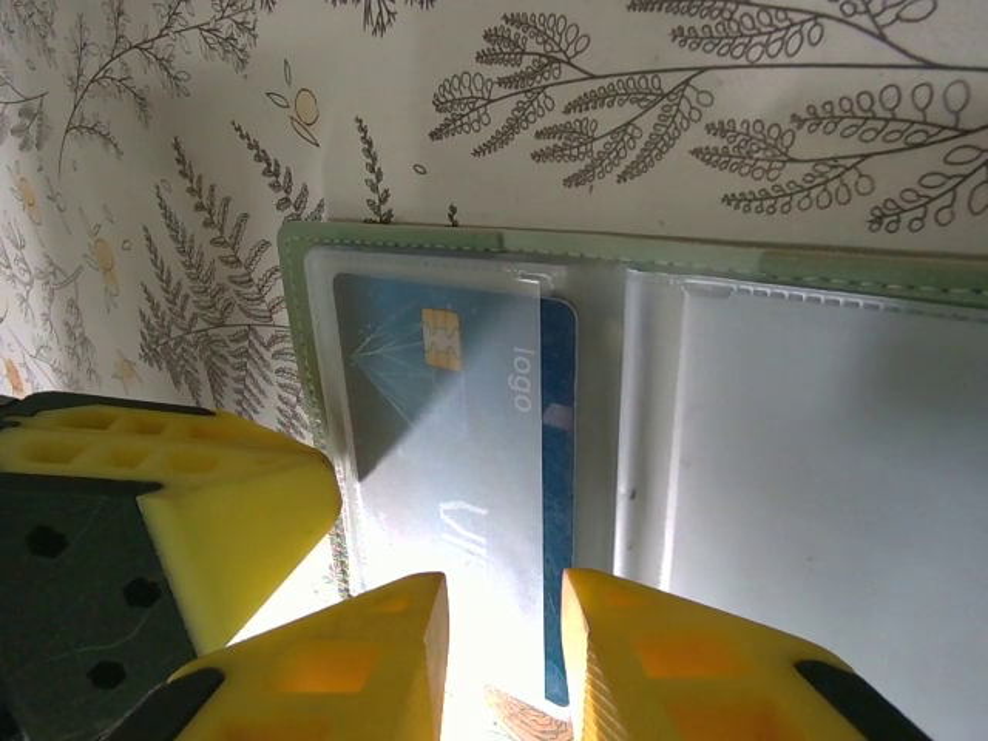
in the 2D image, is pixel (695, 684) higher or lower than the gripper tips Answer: Lower
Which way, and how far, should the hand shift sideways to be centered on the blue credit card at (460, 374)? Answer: Left 0.8 centimeters
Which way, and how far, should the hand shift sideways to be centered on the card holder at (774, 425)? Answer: Right 3.7 centimeters
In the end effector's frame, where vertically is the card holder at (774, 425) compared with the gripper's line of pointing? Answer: Up 3.0 centimeters
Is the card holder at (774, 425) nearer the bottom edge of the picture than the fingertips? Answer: No
